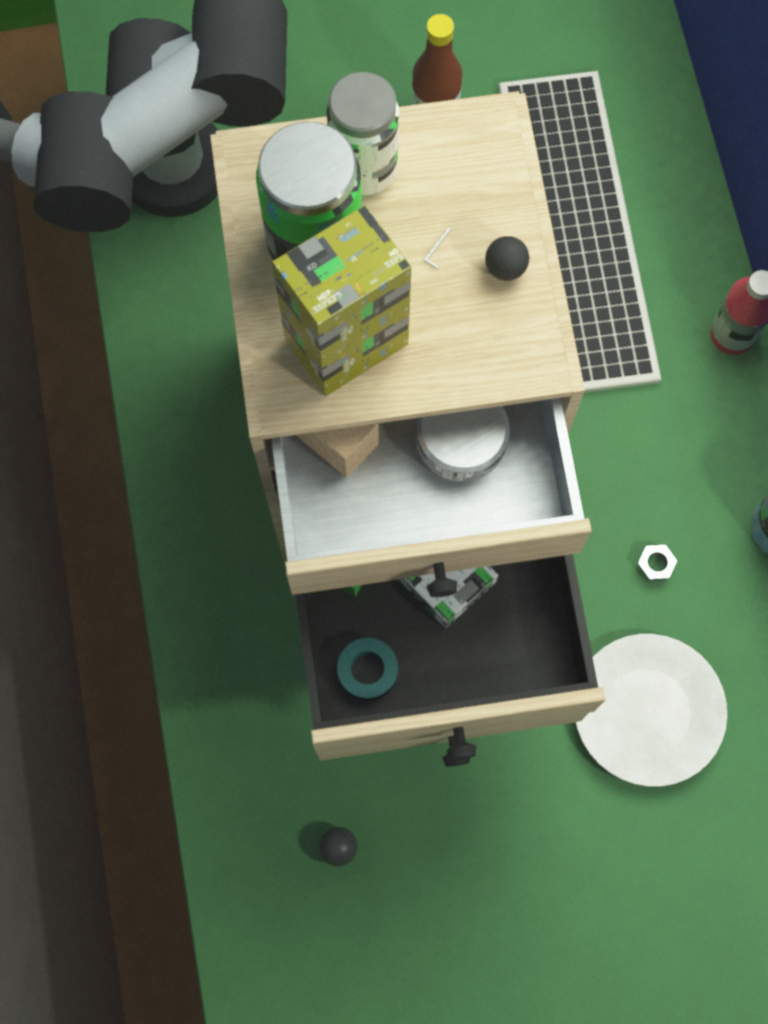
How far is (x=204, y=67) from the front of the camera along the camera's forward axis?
1534mm

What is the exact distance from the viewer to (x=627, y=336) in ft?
5.716

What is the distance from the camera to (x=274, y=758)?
1.616 m

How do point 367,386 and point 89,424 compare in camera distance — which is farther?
point 89,424

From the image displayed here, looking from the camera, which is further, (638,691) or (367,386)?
(638,691)

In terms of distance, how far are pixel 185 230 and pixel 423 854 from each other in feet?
2.698

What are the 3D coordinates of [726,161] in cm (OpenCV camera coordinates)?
(43.4, -44.4, 180.5)

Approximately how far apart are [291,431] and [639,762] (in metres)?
0.623

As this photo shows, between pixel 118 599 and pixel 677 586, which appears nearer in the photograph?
pixel 677 586

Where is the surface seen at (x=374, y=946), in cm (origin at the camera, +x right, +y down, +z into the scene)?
(-1.0, 47.5, 155.9)

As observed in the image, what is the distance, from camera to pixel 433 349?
4.158 ft

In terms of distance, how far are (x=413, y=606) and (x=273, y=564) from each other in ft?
1.117

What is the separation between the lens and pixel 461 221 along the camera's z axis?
4.274 ft

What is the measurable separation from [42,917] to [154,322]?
76.5cm

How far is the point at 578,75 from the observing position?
1848mm

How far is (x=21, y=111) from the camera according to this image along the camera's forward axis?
267.6 cm

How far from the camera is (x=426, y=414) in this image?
1.256m
